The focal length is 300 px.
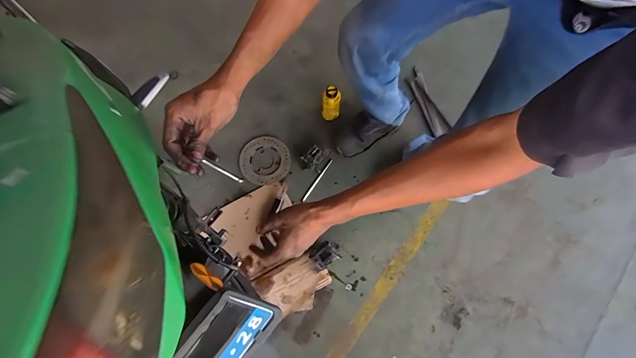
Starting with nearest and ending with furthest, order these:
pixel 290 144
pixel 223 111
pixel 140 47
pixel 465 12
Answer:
pixel 223 111 → pixel 465 12 → pixel 290 144 → pixel 140 47

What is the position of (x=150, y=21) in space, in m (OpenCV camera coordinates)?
(-0.767, -0.718, 1.349)

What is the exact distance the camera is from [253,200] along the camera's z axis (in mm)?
1001

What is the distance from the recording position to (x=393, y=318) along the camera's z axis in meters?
0.917

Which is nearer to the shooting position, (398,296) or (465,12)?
(465,12)

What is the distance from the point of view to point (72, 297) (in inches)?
6.70

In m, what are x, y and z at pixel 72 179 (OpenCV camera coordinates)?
(-0.174, 0.000, 0.209)

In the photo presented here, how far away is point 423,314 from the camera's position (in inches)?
36.34

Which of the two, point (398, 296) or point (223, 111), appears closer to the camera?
point (223, 111)

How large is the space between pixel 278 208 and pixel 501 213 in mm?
736

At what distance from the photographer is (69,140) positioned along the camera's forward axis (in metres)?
0.233

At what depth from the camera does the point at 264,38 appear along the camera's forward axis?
0.406m

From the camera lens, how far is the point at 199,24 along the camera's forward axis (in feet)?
4.309

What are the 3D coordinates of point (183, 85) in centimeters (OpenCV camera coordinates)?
(-52.3, -36.4, 115.1)

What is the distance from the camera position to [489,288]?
3.108 feet

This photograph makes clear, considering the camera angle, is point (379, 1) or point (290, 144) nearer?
point (379, 1)

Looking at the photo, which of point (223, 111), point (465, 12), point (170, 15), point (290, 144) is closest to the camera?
point (223, 111)

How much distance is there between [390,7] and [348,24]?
0.085 m

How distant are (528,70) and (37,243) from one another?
0.596 meters

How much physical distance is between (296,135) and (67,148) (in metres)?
0.915

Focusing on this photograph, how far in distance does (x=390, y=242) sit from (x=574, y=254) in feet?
1.983

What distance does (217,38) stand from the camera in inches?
49.58

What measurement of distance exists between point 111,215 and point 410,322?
0.932 metres
